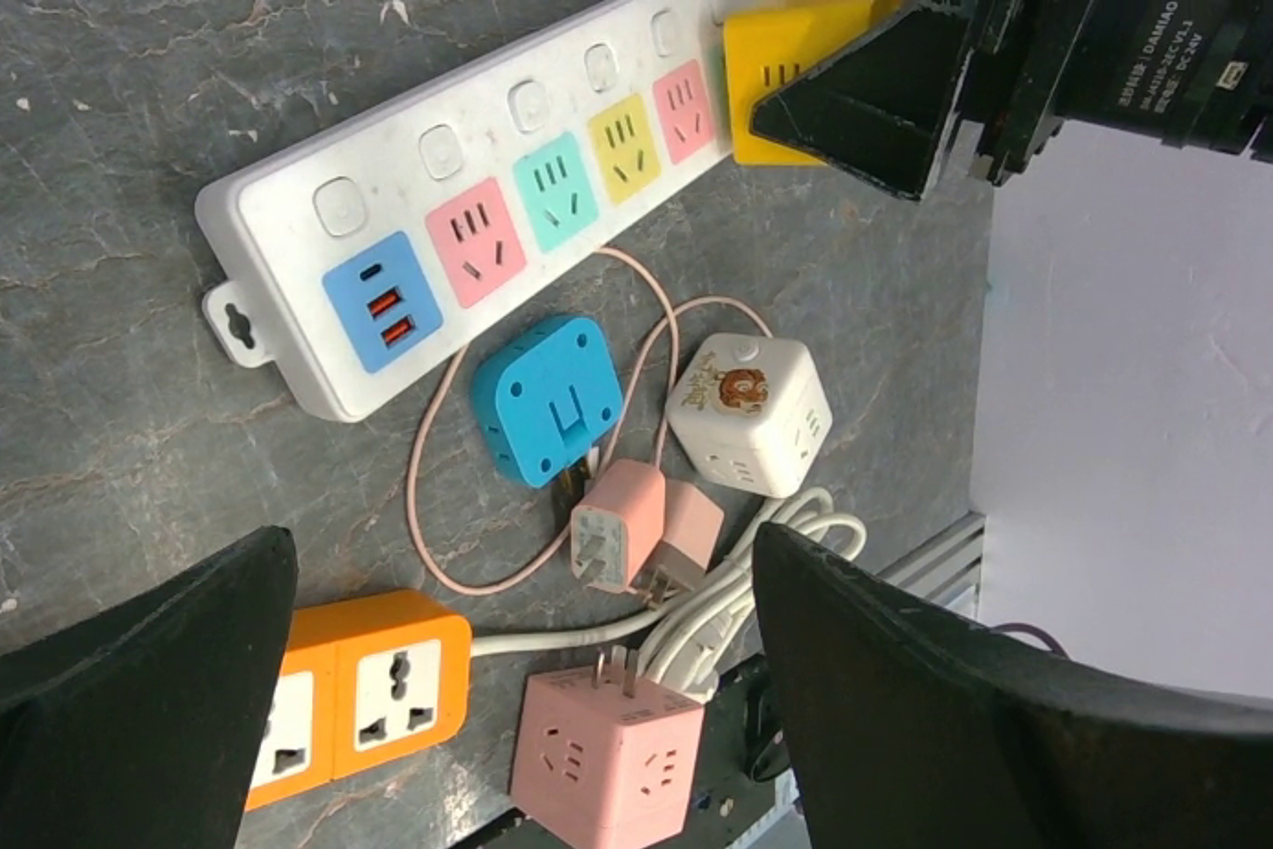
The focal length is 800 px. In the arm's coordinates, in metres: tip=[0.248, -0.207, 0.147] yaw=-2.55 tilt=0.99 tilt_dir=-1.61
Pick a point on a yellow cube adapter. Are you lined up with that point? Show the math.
Yellow cube adapter: at (801, 35)
Spot straight below the gripper: (228, 457)
Gap right in the picture ~ 0.191 m
Gap up in the picture ~ 0.149 m
Picture right, in the arm's axes = (cos(yaw), sin(yaw)) = (cos(-2.55), sin(-2.55)) = (-0.830, -0.558)
Picture up, in the arm's axes = (-sin(yaw), cos(yaw)) = (0.558, -0.830)
Move = gap right * picture right + gap up * picture up = 0.191 * (-0.830, -0.558) + 0.149 * (0.558, -0.830) = (-0.075, -0.230) m
Target = tip + move = (0.248, -0.207) + (-0.075, -0.230) = (0.173, -0.437) m
Distance to move = sqrt((-0.075)**2 + (-0.230)**2) = 0.242 m
Lined up (within 0.02 m)? 0.242 >= 0.02, so no
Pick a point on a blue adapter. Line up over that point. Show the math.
Blue adapter: at (548, 384)
Spot straight below the gripper: (228, 457)
Gap right in the picture ~ 0.124 m
Gap up in the picture ~ 0.018 m
Picture right, in the arm's axes = (cos(yaw), sin(yaw)) = (cos(-2.55), sin(-2.55)) = (-0.830, -0.558)
Picture up, in the arm's axes = (-sin(yaw), cos(yaw)) = (0.558, -0.830)
Move = gap right * picture right + gap up * picture up = 0.124 * (-0.830, -0.558) + 0.018 * (0.558, -0.830) = (-0.093, -0.084) m
Target = tip + move = (0.248, -0.207) + (-0.093, -0.084) = (0.155, -0.291) m
Distance to move = sqrt((-0.093)**2 + (-0.084)**2) = 0.125 m
Lined up before the move (within 0.02 m)? 0.125 >= 0.02, so no
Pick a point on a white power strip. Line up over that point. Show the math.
White power strip: at (390, 234)
Spot straight below the gripper: (228, 457)
Gap right in the picture ~ 0.040 m
Gap up in the picture ~ 0.069 m
Picture right, in the arm's axes = (cos(yaw), sin(yaw)) = (cos(-2.55), sin(-2.55)) = (-0.830, -0.558)
Picture up, in the arm's axes = (-sin(yaw), cos(yaw)) = (0.558, -0.830)
Move = gap right * picture right + gap up * picture up = 0.040 * (-0.830, -0.558) + 0.069 * (0.558, -0.830) = (0.005, -0.080) m
Target = tip + move = (0.248, -0.207) + (0.005, -0.080) = (0.253, -0.287) m
Distance to move = sqrt(0.005**2 + (-0.080)**2) = 0.080 m
Lined up before the move (within 0.02 m)? 0.080 >= 0.02, so no
